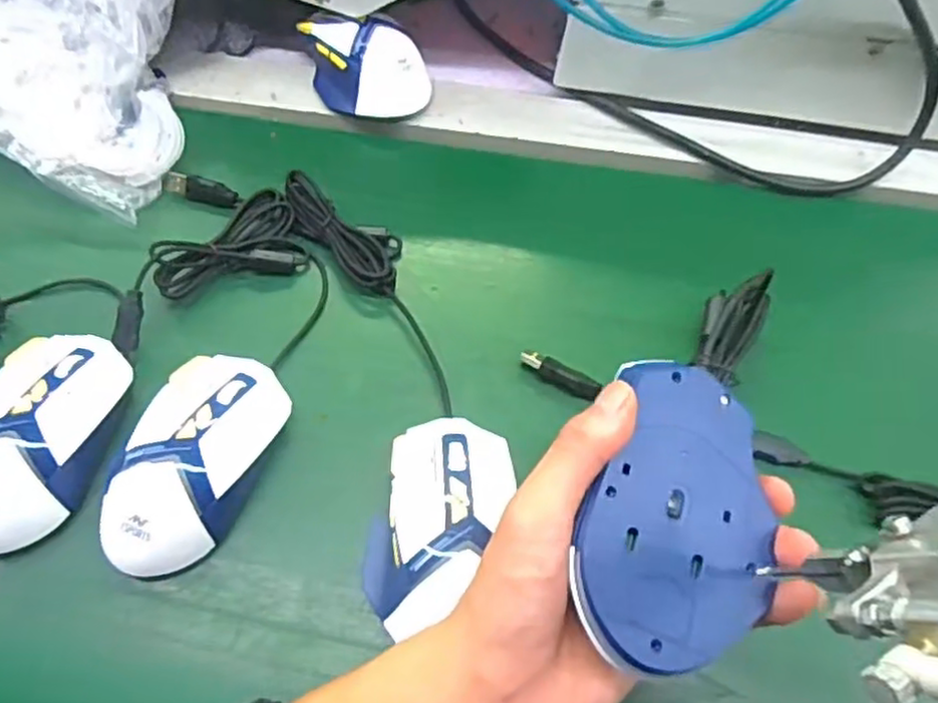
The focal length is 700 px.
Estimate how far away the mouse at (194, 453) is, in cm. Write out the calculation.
Edges: (245, 357), (132, 577)
Real size ≈ 13.0 cm
Size in pixels = √((245 − 132)² + (577 − 357)²) = 247 px
Depth = focal length × real size ÷ size in pixels = 700 × 13.0 ÷ 247 = 36.8 cm
